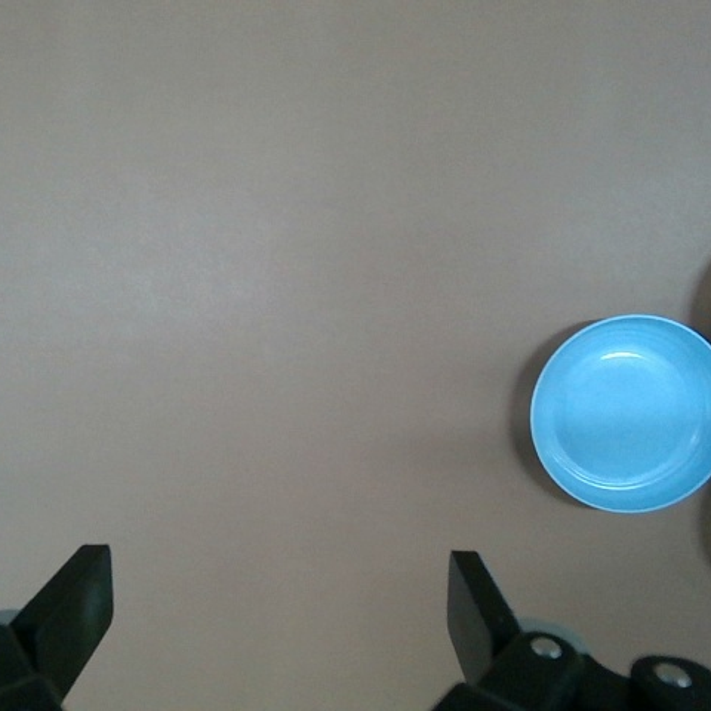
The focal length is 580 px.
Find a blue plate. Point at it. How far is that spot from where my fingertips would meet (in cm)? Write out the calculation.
Where the fingertips would meet: pixel (281, 579), depth ~ 16.4 cm
Blue plate: pixel (633, 411), depth ~ 57.9 cm
Ahead = object depth - fingertip depth = 57.9 - 16.4 = 41.5 cm
Right of the fingertips ~ 33.1 cm
Down from the fingertips ~ -1.2 cm
Straight-line distance = sqrt(ahead**2 + right**2 + down**2) = sqrt(41.5**2 + 33.1**2 + (-1.2)**2) = 53.1 cm
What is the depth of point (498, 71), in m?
0.561
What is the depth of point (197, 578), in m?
0.628
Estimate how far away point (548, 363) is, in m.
0.566
